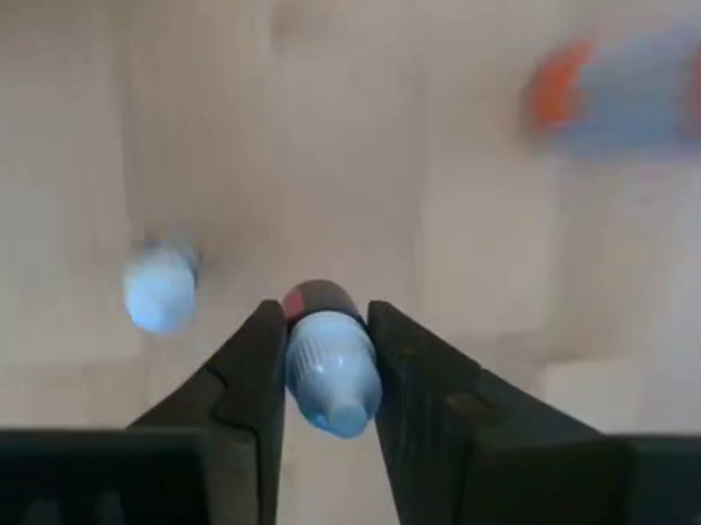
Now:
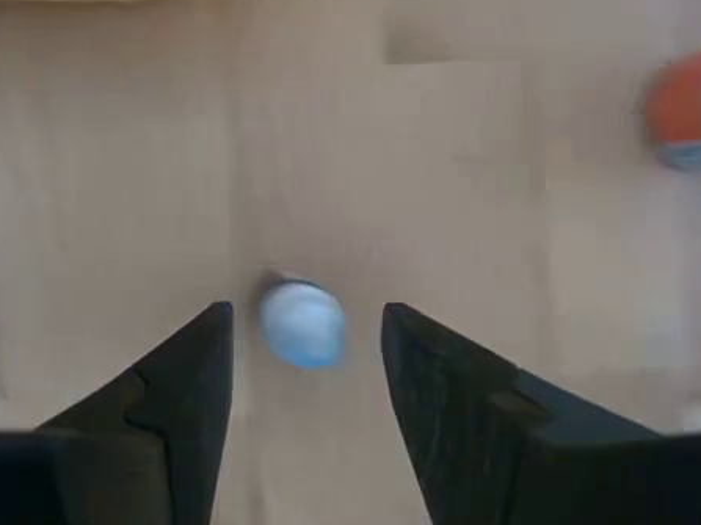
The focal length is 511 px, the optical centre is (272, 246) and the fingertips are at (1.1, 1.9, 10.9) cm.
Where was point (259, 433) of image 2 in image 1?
[147, 372]
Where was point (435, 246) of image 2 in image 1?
[308, 218]
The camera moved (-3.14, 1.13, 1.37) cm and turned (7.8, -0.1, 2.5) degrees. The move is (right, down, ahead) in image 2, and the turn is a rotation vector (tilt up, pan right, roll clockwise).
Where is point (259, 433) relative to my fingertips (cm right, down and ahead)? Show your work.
Match in image 1: (147, 372)
Lens distortion: small
Corrected for the turn = (147, 372) rotated by (-7.8, 0.1, -2.5) degrees = (150, 454)
Disparity in x = 150 − 259 = -109 px
Pixels from centre = 150 − 272 = -122 px
Depth = (focal length × move right − pixels from centre × move ahead) ÷ disparity = (511 × (-3.14) − (-122) × 1.37) ÷ (-109) = (-1604.54 − (-167.14)) ÷ (-109) = -1437.4 ÷ (-109) = 13.2 cm
Right of the camera = (x − centre x) × depth ÷ focal length = (259 − 272) × 13.2 ÷ 511 = -0.3 cm
Down from the camera = (y − centre y) × depth ÷ focal length = (433 − 246) × 13.2 ÷ 511 = 4.8 cm
From the fingertips = (right, down, depth) − fingertips = (-0.3, 4.8, 13.2) − (1.1, 1.9, 10.9) = (-1.4, 2.9, 2.3) cm
If I closed now, would that point be between the fingertips? no
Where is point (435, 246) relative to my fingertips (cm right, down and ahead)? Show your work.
Match in image 1: (308, 218)
Lens distortion: small
Corrected for the turn = (308, 218) rotated by (-7.8, 0.1, -2.5) degrees = (309, 286)
Disparity in x = 309 − 435 = -126 px
Pixels from centre = 309 − 272 = 37 px
Depth = (focal length × move right − pixels from centre × move ahead) ÷ disparity = (511 × (-3.14) − 37 × 1.37) ÷ (-126) = (-1604.54 − 50.69) ÷ (-126) = -1655.23 ÷ (-126) = 13.1 cm
Right of the camera = (x − centre x) × depth ÷ focal length = (435 − 272) × 13.1 ÷ 511 = 4.2 cm
Down from the camera = (y − centre y) × depth ÷ focal length = (246 − 246) × 13.1 ÷ 511 = 0.0 cm
From the fingertips = (right, down, depth) − fingertips = (4.2, 0.0, 13.1) − (1.1, 1.9, 10.9) = (3.1, -1.9, 2.2) cm
If I closed now, would that point be between the fingertips? no
